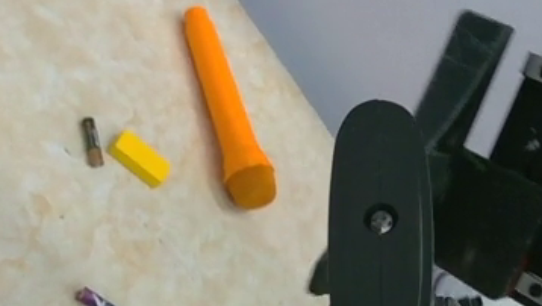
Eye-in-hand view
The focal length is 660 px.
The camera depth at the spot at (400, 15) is 33.0 inches.
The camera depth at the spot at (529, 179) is 9.8 inches.
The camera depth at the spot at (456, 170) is 9.9 inches.
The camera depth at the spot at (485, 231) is 9.7 inches.
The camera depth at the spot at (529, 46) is 30.5 inches.
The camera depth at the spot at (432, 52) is 32.8 inches.
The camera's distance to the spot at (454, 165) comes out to 9.8 inches.
